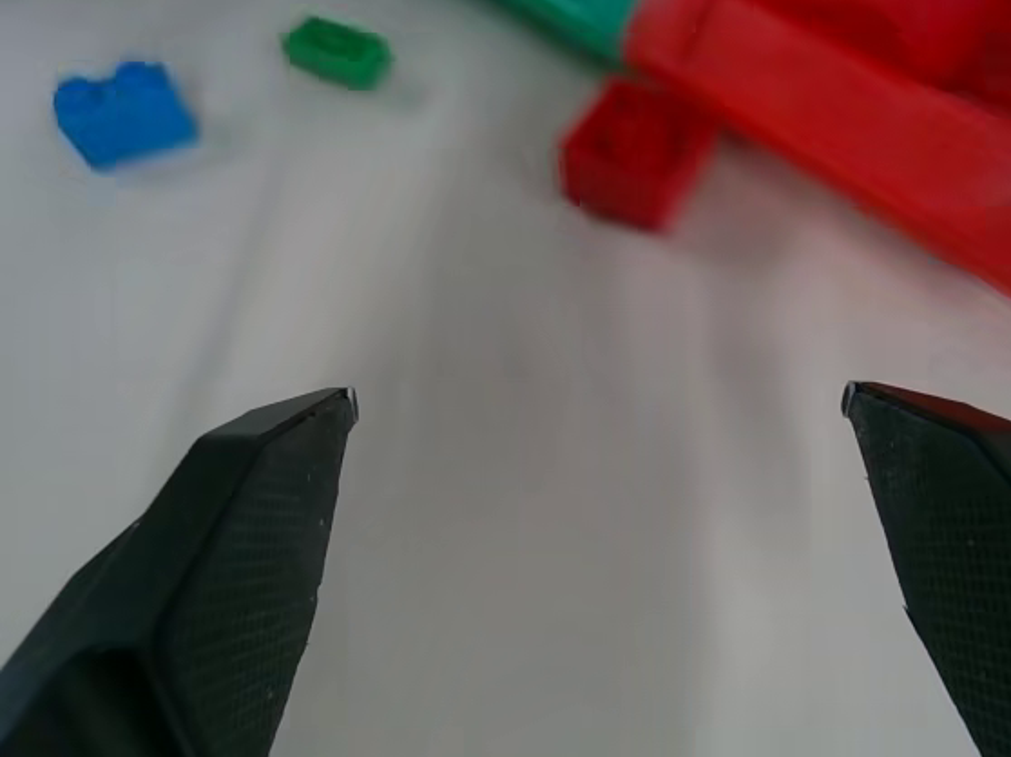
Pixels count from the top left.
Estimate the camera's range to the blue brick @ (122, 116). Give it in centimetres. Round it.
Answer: 21 centimetres
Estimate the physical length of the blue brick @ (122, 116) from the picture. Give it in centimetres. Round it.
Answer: 3 centimetres
